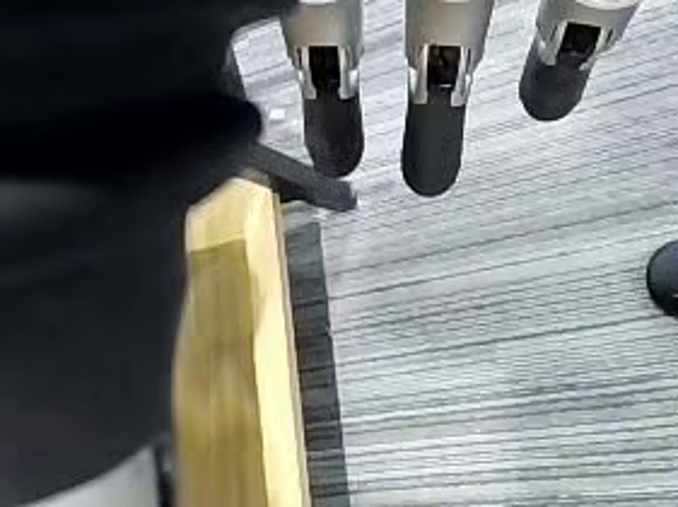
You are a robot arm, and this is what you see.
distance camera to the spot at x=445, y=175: 17.7 cm
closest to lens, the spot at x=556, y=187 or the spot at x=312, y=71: the spot at x=312, y=71
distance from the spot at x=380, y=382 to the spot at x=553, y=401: 15.1 cm
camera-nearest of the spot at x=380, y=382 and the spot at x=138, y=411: the spot at x=138, y=411
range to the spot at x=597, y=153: 56.1 cm
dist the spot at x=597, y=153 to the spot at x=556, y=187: 4.1 cm
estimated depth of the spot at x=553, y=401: 56.2 cm
